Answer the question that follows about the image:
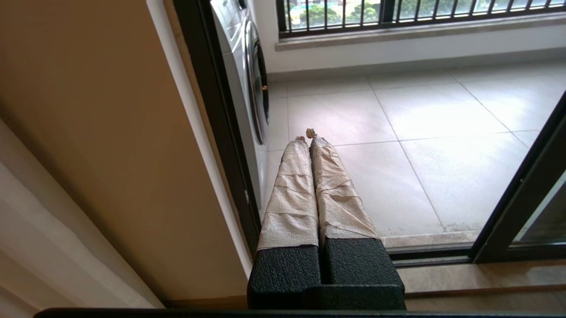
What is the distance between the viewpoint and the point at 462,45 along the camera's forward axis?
2.011m

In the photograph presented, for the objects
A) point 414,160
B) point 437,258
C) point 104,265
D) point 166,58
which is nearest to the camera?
point 166,58

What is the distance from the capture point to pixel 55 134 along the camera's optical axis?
20.76 inches

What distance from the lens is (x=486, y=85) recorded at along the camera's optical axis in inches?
69.68

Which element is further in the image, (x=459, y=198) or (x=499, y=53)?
(x=499, y=53)

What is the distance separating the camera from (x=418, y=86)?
184.2 cm

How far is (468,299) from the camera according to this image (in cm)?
94.3

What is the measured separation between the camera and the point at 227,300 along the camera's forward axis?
1028 mm

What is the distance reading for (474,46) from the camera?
2.022 meters

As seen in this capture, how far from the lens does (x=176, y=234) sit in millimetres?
754

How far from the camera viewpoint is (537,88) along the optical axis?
1.683 meters

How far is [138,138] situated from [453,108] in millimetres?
1697

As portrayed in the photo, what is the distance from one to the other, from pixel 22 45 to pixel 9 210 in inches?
10.74

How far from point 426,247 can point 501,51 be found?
181.7cm

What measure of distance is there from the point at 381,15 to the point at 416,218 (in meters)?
1.540

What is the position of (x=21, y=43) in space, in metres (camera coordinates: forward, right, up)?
(0.415, -0.385, 0.175)

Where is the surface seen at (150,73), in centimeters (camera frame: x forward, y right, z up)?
(44.9, -21.1, 14.2)

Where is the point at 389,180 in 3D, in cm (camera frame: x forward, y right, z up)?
(131.3, 48.9, -8.4)

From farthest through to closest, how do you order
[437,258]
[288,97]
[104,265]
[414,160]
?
[288,97] > [414,160] > [437,258] > [104,265]

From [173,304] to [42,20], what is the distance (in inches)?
37.34

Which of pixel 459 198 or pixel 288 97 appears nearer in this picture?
pixel 459 198

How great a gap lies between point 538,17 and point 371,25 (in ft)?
3.724
